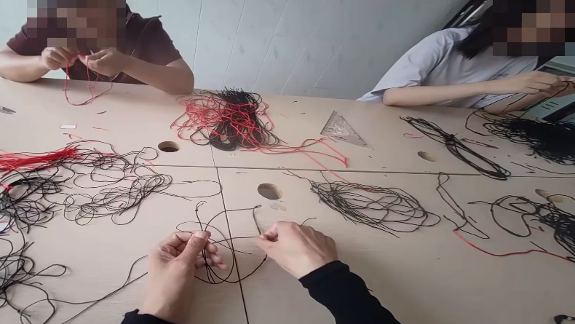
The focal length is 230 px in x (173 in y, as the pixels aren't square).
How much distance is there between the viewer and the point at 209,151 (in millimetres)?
519

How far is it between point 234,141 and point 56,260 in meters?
0.474

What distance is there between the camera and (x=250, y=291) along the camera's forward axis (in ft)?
0.959

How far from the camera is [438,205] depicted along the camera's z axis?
2.092 feet

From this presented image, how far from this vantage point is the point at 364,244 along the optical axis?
1.482 ft

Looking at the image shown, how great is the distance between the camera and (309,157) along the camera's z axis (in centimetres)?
63.2

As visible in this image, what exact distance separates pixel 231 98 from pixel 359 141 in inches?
16.65

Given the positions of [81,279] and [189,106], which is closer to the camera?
[81,279]

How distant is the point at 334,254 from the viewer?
31.5cm

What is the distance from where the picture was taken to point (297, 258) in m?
0.284

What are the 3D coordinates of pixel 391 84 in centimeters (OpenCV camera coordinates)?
(34.9, -37.6, 111.3)

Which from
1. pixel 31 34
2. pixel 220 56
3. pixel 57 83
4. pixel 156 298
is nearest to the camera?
pixel 156 298

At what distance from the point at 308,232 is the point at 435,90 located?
928 mm

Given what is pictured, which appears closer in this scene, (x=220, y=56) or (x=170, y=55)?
(x=170, y=55)

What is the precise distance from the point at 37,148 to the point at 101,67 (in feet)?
0.990

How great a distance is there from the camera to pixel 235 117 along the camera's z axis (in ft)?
2.219

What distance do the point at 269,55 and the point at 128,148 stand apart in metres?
1.623

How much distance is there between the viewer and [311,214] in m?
0.466

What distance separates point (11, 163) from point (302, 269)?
1.795 feet

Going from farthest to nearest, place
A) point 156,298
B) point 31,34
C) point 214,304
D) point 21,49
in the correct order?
point 21,49
point 31,34
point 214,304
point 156,298

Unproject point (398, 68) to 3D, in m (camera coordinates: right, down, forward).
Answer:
(0.367, -0.448, 1.113)

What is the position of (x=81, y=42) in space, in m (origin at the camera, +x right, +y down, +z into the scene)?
(-0.652, -0.539, 0.625)
